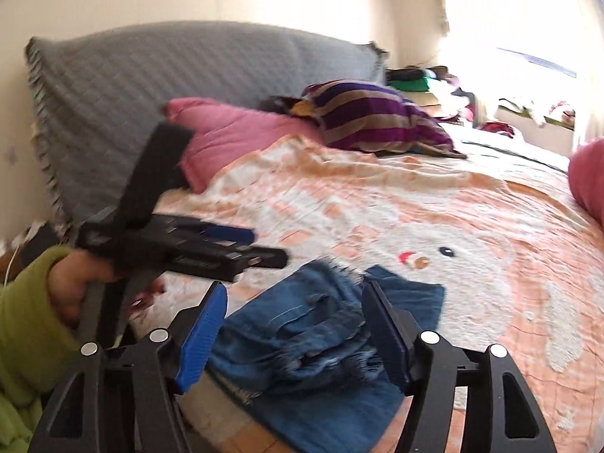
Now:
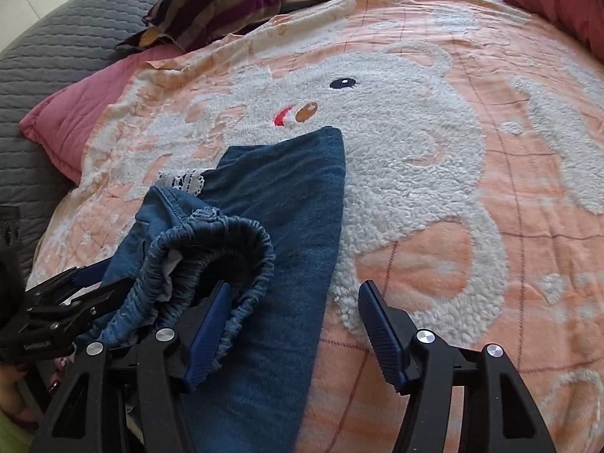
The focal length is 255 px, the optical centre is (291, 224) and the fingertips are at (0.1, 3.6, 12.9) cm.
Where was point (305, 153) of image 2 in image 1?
[427, 294]
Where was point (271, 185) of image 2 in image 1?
[403, 302]
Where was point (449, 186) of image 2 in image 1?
[484, 337]
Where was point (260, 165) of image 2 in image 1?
[399, 288]
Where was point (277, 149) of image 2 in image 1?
[412, 285]
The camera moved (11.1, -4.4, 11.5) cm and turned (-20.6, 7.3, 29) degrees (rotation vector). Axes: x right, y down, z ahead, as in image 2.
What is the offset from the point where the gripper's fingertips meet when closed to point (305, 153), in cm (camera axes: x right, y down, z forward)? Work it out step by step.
In image 1: (427, 294)
Lens distortion: too large to triangulate
Depth ≈ 15.9 cm
Right of the camera = (x - centre x) * depth / focal length = (305 - 291) * 15.9 / 255 = 0.9 cm
Down from the camera = (y - centre y) * depth / focal length = (153 - 224) * 15.9 / 255 = -4.4 cm
Offset = (right, down, depth) - fingertips = (0.9, -4.4, 15.9) - (0.1, 3.6, 12.9) = (0.8, -8.0, 3.0) cm
Would closing now pinch that exact spot? no
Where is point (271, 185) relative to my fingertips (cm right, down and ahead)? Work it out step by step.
In image 1: (403, 302)
Lens distortion: too large to triangulate
Depth ≈ 16.5 cm
Right of the camera = (x - centre x) * depth / focal length = (271 - 291) * 16.5 / 255 = -1.3 cm
Down from the camera = (y - centre y) * depth / focal length = (185 - 224) * 16.5 / 255 = -2.5 cm
Offset = (right, down, depth) - fingertips = (-1.3, -2.5, 16.5) - (0.1, 3.6, 12.9) = (-1.4, -6.1, 3.6) cm
Would closing now pinch that exact spot? no
